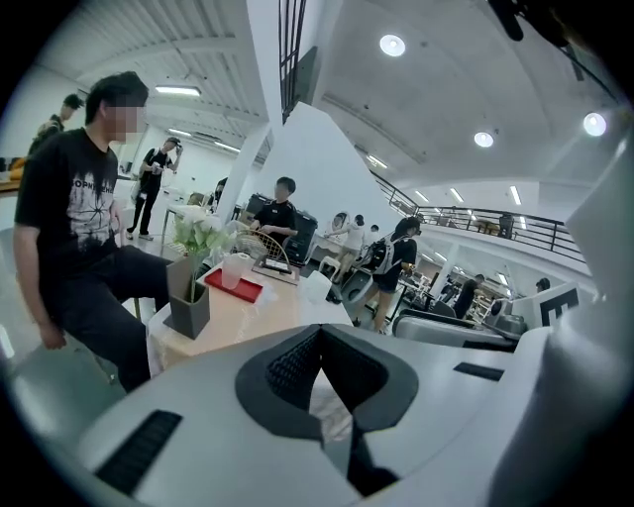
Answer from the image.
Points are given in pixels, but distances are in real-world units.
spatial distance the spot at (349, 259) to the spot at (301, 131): 10.2 feet
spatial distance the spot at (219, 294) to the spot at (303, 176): 10.8 feet
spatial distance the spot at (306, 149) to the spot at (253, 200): 5.8 feet
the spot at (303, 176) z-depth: 10.4 feet
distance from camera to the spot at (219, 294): 1.4 feet
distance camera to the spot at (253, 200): 8.2 feet
